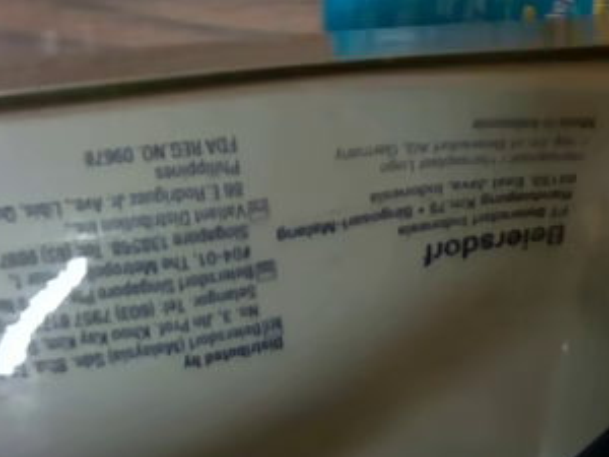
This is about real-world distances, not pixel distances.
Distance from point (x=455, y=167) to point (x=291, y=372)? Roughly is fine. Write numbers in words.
Twenty-six millimetres
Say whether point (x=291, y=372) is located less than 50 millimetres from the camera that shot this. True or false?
False
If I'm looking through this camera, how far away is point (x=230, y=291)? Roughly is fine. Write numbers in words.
Sixty-two millimetres
